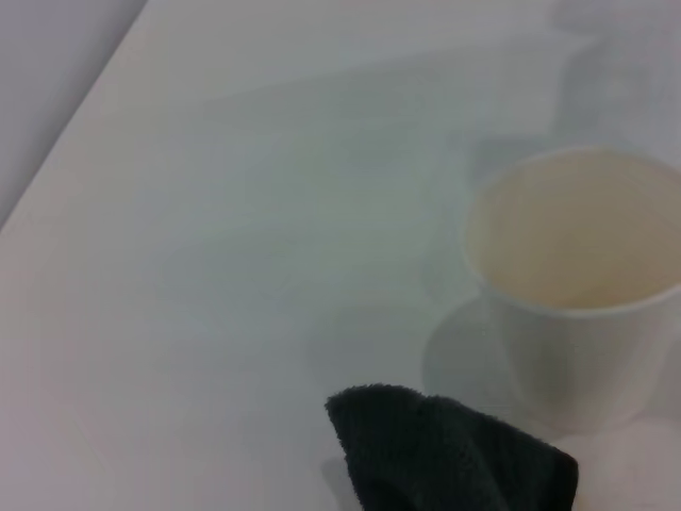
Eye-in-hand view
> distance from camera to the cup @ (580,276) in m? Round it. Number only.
0.25
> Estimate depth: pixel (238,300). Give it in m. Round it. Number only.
0.33
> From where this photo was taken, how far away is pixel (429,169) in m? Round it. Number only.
0.37
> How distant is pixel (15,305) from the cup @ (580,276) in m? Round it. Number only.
0.30
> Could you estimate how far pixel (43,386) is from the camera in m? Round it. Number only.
0.32
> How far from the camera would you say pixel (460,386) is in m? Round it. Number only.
0.26
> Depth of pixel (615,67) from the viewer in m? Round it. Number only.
0.39
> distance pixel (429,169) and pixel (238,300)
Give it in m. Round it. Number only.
0.13
